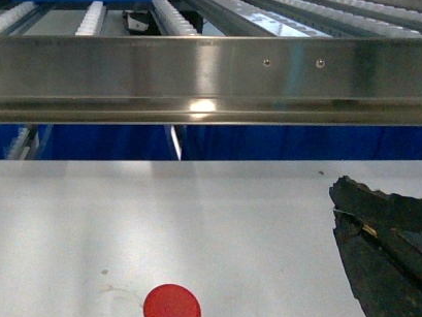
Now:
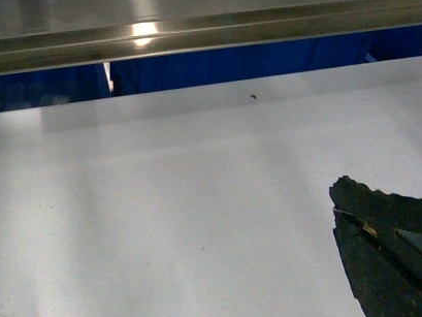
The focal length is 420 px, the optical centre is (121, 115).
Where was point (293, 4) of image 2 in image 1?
[355, 98]
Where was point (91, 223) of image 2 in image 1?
[192, 241]
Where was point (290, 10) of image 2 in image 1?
[352, 102]
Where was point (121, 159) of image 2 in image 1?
[214, 202]
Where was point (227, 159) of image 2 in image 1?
[300, 213]
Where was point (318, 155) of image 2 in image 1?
hidden
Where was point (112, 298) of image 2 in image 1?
[211, 293]
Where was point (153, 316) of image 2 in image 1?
[243, 309]
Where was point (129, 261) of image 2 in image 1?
[223, 270]
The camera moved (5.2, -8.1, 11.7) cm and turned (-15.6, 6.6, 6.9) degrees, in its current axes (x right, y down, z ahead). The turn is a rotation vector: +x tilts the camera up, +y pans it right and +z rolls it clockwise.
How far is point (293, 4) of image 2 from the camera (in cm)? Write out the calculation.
Same point in image 1: (355, 98)
Lens distortion: small
Without the rotation = (355, 98) rotated by (15.6, -6.6, -6.9) degrees = (296, -42)
Disparity in y = -42 - 4 = -46 px
Pixels from centre = -42 - 115 = -157 px
Depth = (focal length × move down - pixels from centre × move ahead) / disparity = (420 × (-8.1) - (-157) × 11.7) / (-46) = (-3402 - (-1836.9)) / (-46) = -1565.1 / (-46) = 34.0 cm
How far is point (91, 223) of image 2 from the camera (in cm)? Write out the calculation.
Same point in image 1: (192, 241)
Lens distortion: small
Without the rotation = (192, 241) rotated by (15.6, -6.6, -6.9) degrees = (148, 116)
Disparity in y = 116 - 223 = -107 px
Pixels from centre = 116 - 115 = 1 px
Depth = (focal length × move down - pixels from centre × move ahead) / disparity = (420 × (-8.1) - 1 × 11.7) / (-107) = (-3402 - 11.7) / (-107) = -3413.7 / (-107) = 31.9 cm
